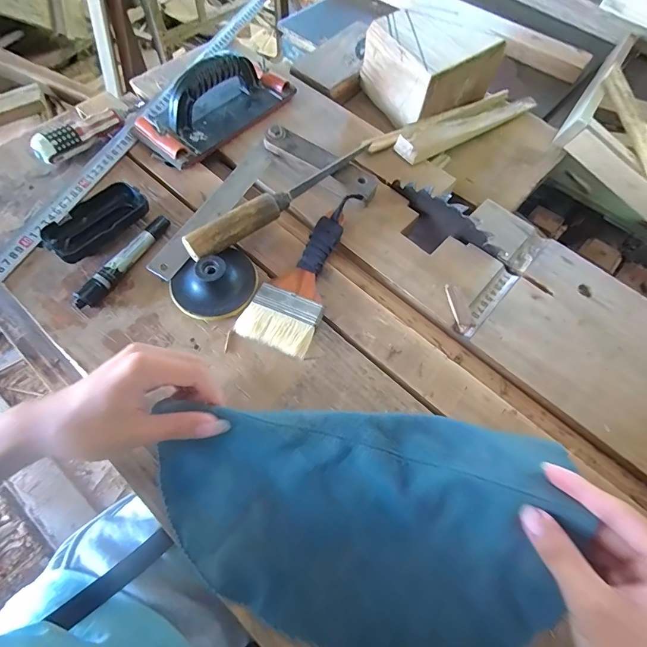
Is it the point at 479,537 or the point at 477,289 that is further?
the point at 477,289

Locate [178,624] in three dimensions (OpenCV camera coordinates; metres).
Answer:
(-0.148, 0.305, 0.388)

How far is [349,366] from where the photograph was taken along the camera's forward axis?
0.38 meters

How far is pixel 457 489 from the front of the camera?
277 millimetres

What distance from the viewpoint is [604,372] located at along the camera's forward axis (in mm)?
398

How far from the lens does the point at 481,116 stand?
0.58 meters

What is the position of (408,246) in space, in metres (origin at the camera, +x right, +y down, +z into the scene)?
(0.102, -0.092, 0.456)

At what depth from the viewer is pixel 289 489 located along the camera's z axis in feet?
0.99

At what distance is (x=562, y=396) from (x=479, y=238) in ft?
0.64

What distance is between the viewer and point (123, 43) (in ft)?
3.94

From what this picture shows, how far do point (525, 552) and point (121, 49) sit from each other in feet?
5.24

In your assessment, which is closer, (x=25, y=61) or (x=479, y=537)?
(x=479, y=537)

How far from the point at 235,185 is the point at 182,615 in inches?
18.52

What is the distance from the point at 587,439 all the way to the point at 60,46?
8.286ft

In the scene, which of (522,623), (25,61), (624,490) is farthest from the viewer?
(25,61)

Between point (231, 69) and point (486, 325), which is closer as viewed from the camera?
point (486, 325)

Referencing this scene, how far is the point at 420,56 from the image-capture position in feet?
1.66

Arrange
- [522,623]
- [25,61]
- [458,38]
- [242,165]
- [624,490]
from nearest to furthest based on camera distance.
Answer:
[522,623] → [624,490] → [242,165] → [458,38] → [25,61]

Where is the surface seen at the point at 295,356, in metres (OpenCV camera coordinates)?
(-0.028, 0.033, 0.379)

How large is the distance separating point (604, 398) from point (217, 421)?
37.6cm

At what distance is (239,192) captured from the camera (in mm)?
453

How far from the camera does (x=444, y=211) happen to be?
18.10 inches

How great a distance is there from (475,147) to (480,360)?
35.9 cm
